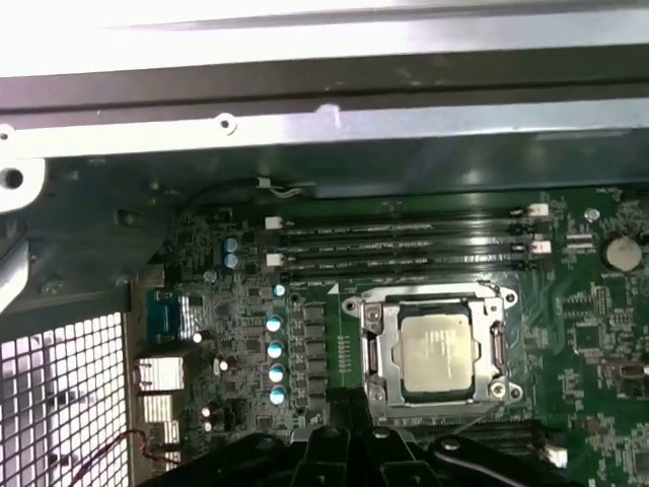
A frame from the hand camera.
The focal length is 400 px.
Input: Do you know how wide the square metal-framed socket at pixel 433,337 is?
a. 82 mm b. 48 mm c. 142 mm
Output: a
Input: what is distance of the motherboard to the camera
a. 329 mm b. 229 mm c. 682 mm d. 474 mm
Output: b
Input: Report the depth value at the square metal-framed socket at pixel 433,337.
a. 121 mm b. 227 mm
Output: b
